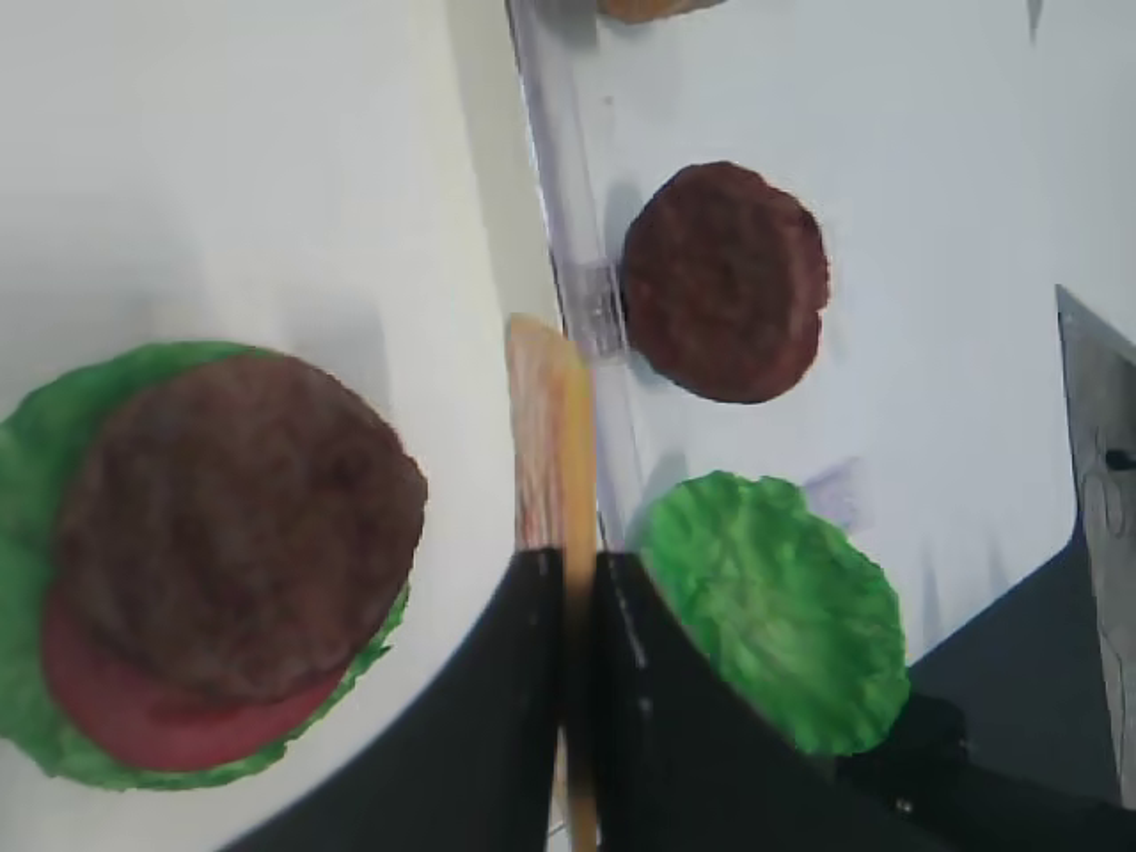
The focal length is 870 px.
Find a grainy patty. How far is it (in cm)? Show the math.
Pixel: (238, 524)
Opposite edges: (100, 433), (385, 618)
Apparent size = √((385 − 100)² + (618 − 433)²) = 340 px
True size ≈ 8.9 cm
Distance from the camera = focal length × true size ÷ apparent size = 870 × 8.9 ÷ 340 = 22.8 cm
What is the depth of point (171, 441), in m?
0.213
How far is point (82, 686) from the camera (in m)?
0.215
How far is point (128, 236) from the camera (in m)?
0.247
